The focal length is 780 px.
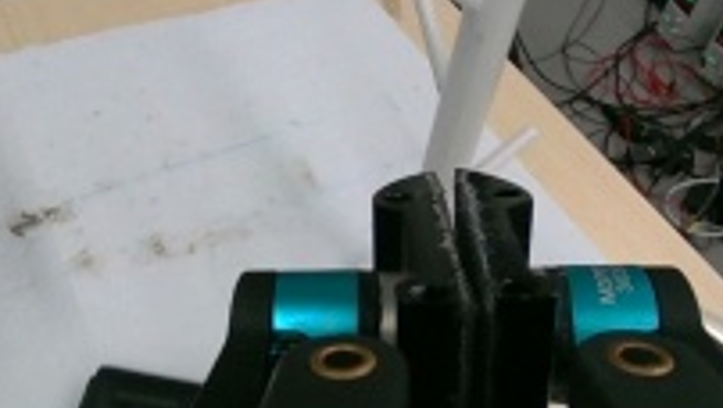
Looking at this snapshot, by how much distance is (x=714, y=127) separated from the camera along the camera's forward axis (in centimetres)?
148.8

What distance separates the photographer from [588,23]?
5.789 feet

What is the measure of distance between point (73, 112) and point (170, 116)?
57mm

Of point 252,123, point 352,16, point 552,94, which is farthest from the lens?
point 552,94

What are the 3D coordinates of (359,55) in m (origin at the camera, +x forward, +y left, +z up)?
(0.546, 0.001, 0.100)

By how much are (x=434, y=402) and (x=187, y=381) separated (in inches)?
11.16

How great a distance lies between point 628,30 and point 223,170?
4.952ft

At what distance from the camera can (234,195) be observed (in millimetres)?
450

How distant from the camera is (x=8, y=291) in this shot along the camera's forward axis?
0.39m

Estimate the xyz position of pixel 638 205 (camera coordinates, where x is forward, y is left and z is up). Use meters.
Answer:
(0.502, -0.180, -0.002)

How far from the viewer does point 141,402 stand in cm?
33.8

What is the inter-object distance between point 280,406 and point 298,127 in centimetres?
43.3

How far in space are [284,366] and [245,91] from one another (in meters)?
0.45

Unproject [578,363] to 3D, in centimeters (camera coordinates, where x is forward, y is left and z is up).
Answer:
(7.4, -2.1, -1.5)

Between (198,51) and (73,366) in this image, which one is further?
(198,51)

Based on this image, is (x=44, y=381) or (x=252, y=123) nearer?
(x=44, y=381)

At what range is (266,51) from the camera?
0.54 m

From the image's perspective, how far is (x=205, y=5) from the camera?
593 millimetres

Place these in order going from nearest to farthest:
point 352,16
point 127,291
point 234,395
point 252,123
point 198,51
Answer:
point 234,395 → point 127,291 → point 252,123 → point 198,51 → point 352,16

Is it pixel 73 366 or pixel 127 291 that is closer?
pixel 73 366

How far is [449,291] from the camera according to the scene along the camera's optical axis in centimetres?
8.9

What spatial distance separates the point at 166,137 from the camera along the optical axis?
1.554ft

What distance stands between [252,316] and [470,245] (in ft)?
0.10
